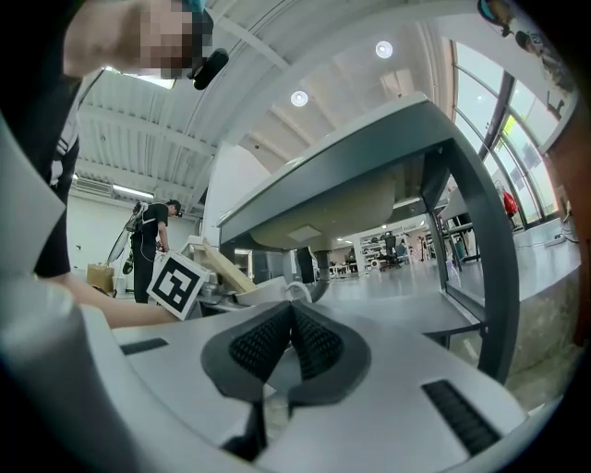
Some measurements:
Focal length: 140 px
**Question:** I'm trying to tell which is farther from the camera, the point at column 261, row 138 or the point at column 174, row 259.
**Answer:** The point at column 261, row 138.

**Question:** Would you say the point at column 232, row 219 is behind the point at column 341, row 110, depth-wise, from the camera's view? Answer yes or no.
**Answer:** No.

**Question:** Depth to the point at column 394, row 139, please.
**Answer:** 14.6 centimeters.

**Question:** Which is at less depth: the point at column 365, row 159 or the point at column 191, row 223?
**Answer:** The point at column 365, row 159.

